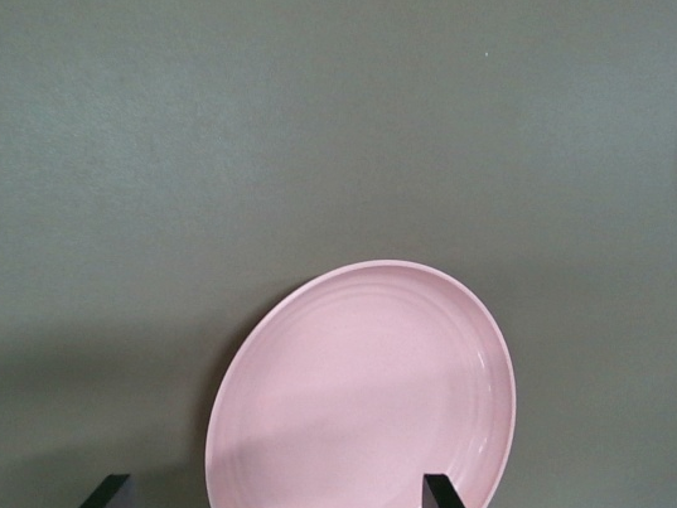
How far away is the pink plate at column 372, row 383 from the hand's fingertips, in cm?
14.0
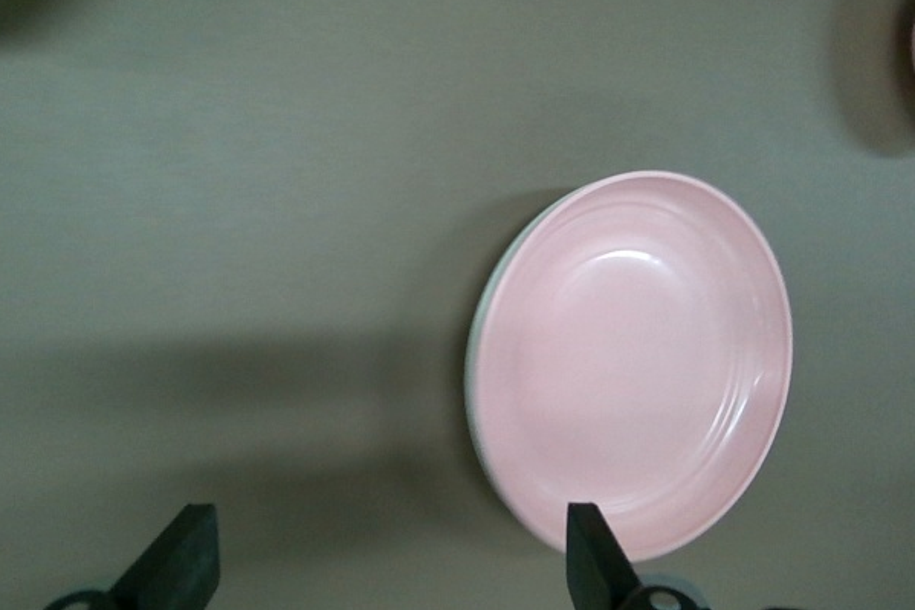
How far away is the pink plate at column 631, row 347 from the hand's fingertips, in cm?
19.9
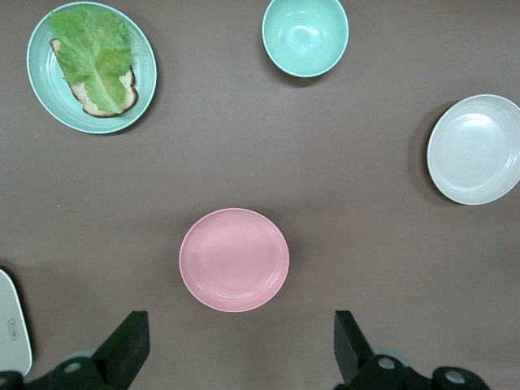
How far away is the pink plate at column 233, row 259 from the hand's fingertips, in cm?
43.1
